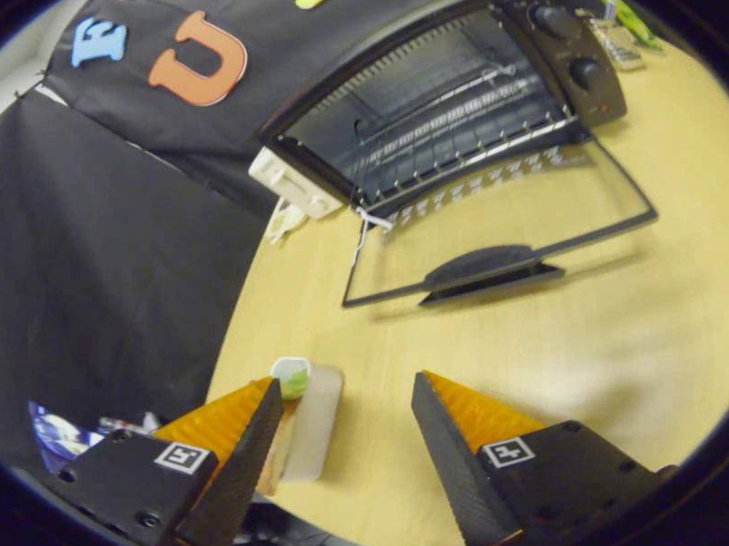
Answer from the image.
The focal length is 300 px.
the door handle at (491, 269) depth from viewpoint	8.2 in
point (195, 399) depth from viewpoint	31.0 in
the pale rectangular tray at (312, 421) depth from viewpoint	9.0 in
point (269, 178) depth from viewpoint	16.2 in
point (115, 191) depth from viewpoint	26.4 in
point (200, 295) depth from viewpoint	33.8 in
